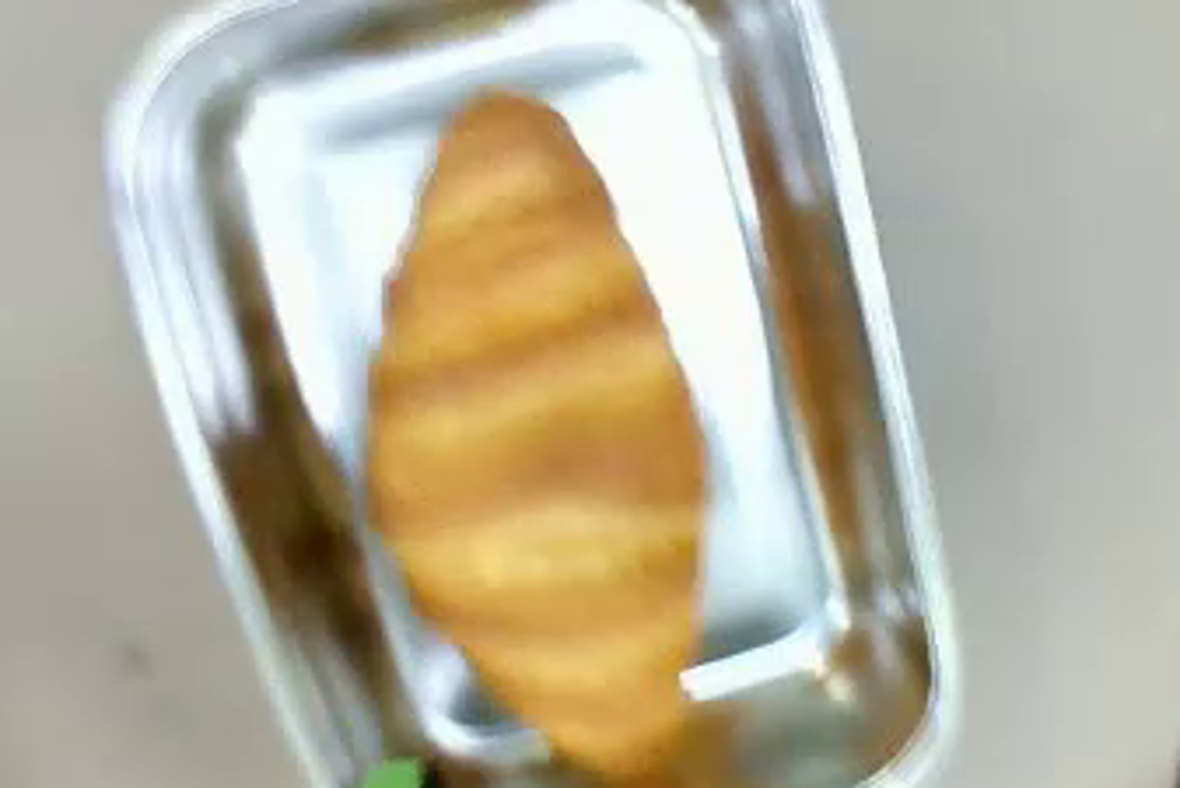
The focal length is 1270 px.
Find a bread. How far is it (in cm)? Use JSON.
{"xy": [533, 439], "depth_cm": 23.3}
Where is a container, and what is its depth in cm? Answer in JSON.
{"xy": [278, 120], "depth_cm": 24.5}
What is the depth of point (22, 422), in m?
0.261
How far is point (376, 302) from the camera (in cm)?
26.5
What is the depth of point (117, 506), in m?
0.269
